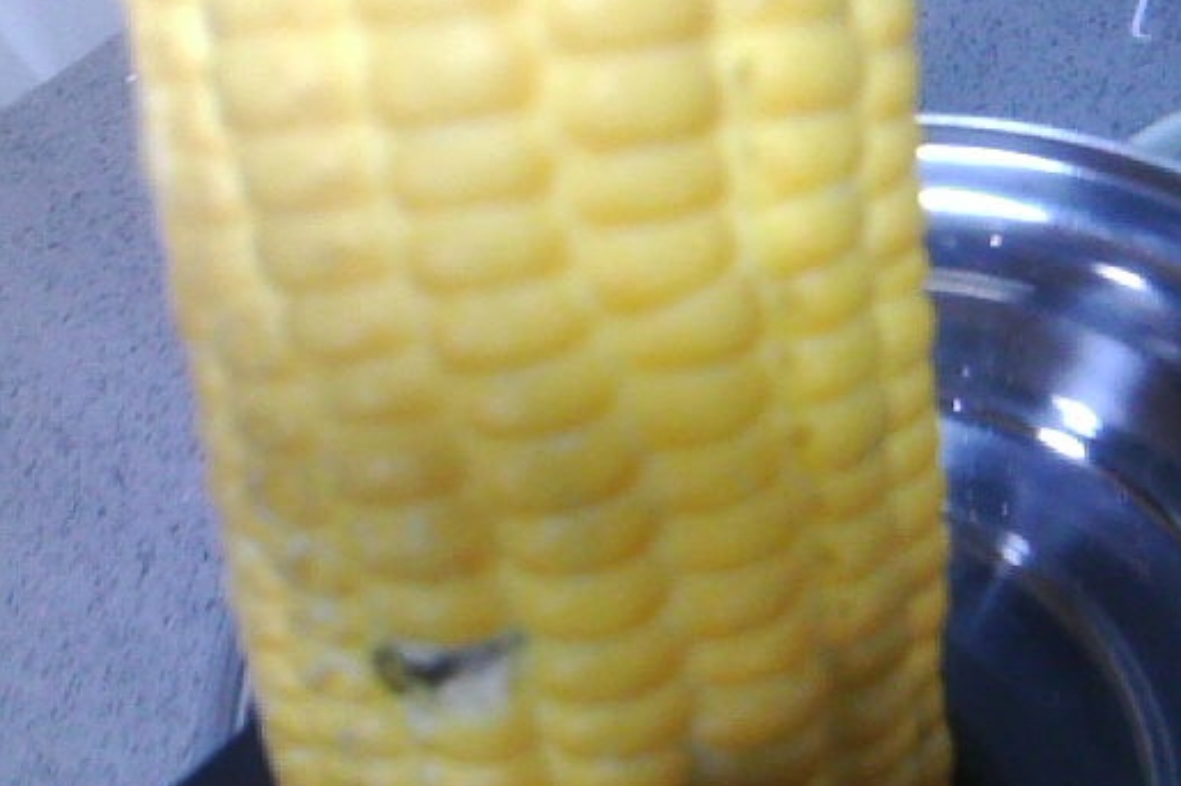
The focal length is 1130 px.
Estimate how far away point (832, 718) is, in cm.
7.5
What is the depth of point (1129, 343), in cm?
21.2
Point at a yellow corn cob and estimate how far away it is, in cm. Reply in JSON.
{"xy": [529, 166], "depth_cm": 6.2}
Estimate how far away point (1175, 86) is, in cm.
36.5
